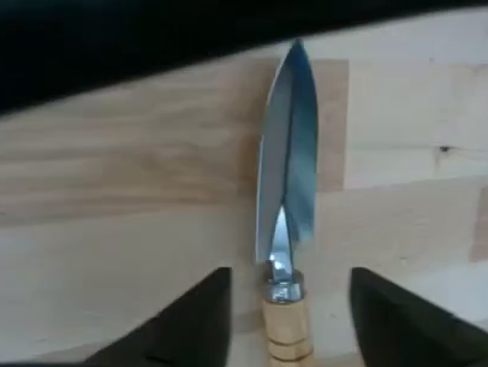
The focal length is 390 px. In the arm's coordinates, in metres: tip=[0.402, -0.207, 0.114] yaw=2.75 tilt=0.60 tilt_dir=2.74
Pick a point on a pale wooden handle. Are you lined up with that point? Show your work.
Pale wooden handle: pixel (289, 366)
Going straight down, the gripper lands at: (217, 236)
Error right in the picture ≈ 0.015 m
Error up in the picture ≈ -0.050 m
Picture right, in the arm's axes = (cos(yaw), sin(yaw)) = (cos(2.75), sin(2.75)) = (-0.924, 0.382)
Picture up, in the arm's axes = (-sin(yaw), cos(yaw)) = (-0.382, -0.924)
Move = error right × picture right + error up × picture up = 0.015 × (-0.924, 0.382) + (-0.050) × (-0.382, -0.924) = (0.005, 0.052) m
Goal = tip + move = (0.402, -0.207) + (0.005, 0.052) = (0.407, -0.155) m
Distance to move = √(0.005² + 0.052²) = 0.052 m
Lined up (within 0.02 m)? 0.052 ≥ 0.02, so no
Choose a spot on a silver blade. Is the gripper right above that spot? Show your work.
Silver blade: pixel (286, 181)
Going straight down, the gripper lands at: (217, 236)
Error right in the picture ≈ 0.015 m
Error up in the picture ≈ 0.024 m
Picture right, in the arm's axes = (cos(yaw), sin(yaw)) = (cos(2.75), sin(2.75)) = (-0.924, 0.382)
Picture up, in the arm's axes = (-sin(yaw), cos(yaw)) = (-0.382, -0.924)
Move = error right × picture right + error up × picture up = 0.015 × (-0.924, 0.382) + 0.024 × (-0.382, -0.924) = (-0.023, -0.016) m
Goal = tip + move = (0.402, -0.207) + (-0.023, -0.016) = (0.379, -0.223) m
Distance to move = √((-0.023)² + (-0.016)²) = 0.028 m
Lined up (within 0.02 m)? 0.028 ≥ 0.02, so no
